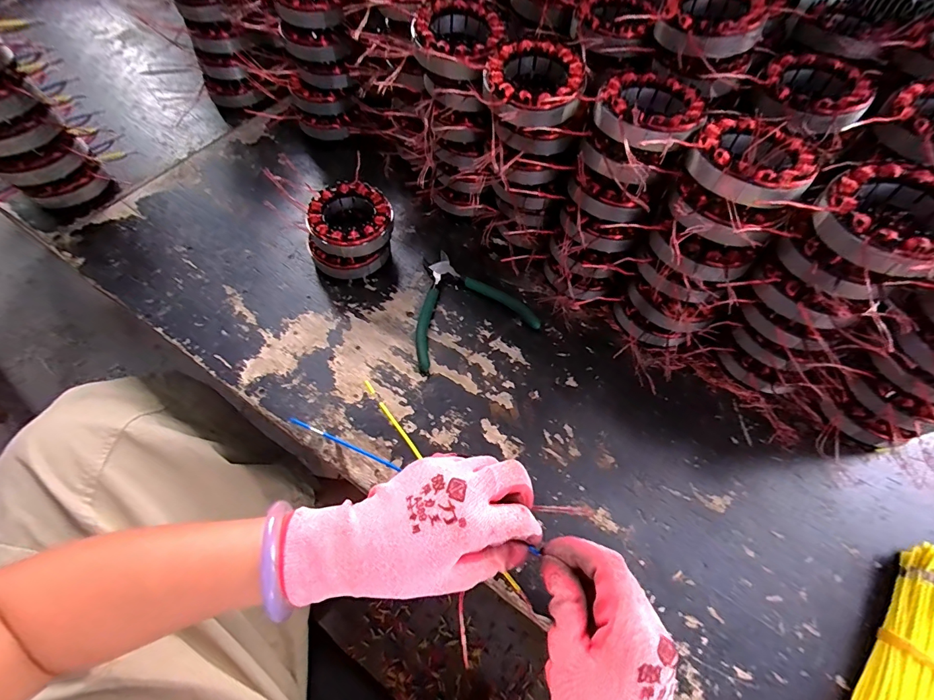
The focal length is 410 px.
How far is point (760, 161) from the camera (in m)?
0.303
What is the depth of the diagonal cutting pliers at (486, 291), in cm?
45.2
